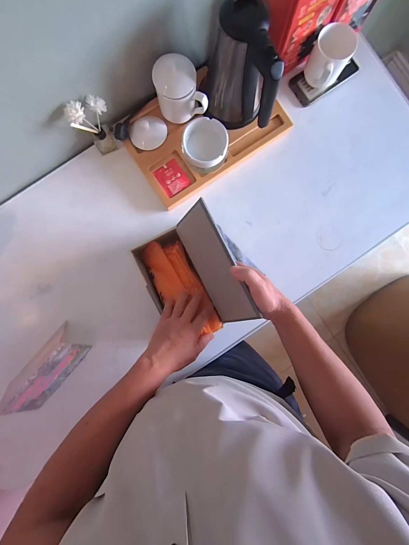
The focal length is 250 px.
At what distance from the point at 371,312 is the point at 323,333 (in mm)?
449

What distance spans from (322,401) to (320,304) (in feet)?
3.737

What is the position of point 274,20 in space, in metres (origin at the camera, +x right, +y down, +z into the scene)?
(0.145, -0.523, 0.517)

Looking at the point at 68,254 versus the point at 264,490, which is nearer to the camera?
the point at 264,490

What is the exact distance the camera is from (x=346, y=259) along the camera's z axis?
634 millimetres

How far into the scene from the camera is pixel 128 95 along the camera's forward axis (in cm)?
55.2

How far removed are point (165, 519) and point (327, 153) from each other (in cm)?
75.5

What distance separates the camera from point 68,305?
60.9 centimetres

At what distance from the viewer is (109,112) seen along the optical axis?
55.9 cm

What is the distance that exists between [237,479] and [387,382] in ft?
5.284

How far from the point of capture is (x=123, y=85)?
532mm

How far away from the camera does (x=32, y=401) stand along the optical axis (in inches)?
22.39

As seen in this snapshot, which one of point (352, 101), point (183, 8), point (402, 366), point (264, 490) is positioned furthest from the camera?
point (402, 366)

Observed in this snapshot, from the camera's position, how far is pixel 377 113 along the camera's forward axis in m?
0.638

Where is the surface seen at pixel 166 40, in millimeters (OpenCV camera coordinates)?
(-76, -472, 508)

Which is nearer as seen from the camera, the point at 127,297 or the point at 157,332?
the point at 157,332

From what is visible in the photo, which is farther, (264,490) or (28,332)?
(28,332)

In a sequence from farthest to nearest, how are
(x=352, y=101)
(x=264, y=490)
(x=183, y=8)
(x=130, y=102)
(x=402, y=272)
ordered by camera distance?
(x=402, y=272) → (x=352, y=101) → (x=130, y=102) → (x=183, y=8) → (x=264, y=490)

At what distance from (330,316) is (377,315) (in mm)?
370

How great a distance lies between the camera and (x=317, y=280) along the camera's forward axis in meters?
0.615

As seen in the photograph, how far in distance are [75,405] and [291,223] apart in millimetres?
714

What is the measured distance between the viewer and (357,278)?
1.410 metres

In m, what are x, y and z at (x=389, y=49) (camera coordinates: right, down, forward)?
(1.009, -1.216, 1.364)
